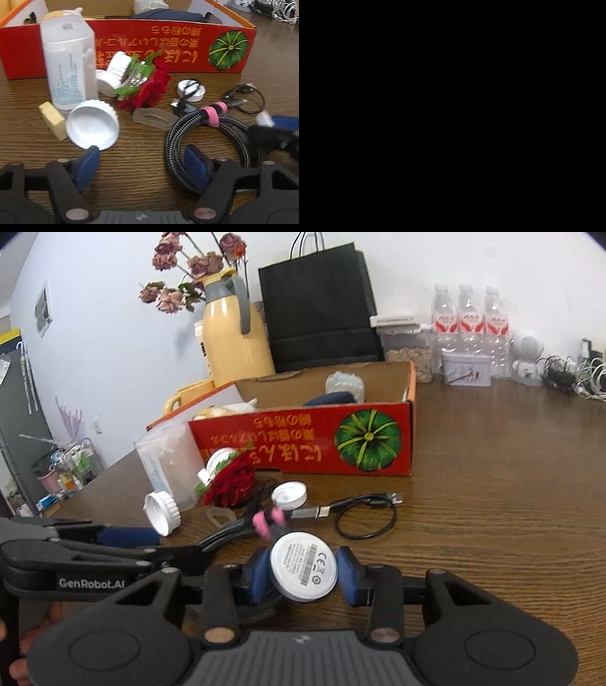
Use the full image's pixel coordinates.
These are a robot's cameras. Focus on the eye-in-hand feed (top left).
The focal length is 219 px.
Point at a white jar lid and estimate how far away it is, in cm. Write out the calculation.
Position in the image: (92, 127)
Edge pixels: (65, 122), (119, 126)
Apparent span = √((119 - 65)² + (126 - 122)²) = 54 px
Physical span ≈ 4.1 cm
Depth = focal length × physical span / apparent span = 219 × 4.1 / 54 = 16.6 cm
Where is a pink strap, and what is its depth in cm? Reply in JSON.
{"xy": [212, 114], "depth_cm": 19.3}
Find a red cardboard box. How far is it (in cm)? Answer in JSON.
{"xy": [173, 48], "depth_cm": 24.9}
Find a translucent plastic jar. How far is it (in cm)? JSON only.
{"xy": [69, 65], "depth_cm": 15.7}
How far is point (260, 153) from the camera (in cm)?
16.4
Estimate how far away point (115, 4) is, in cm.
41.6
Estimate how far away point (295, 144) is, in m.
0.12
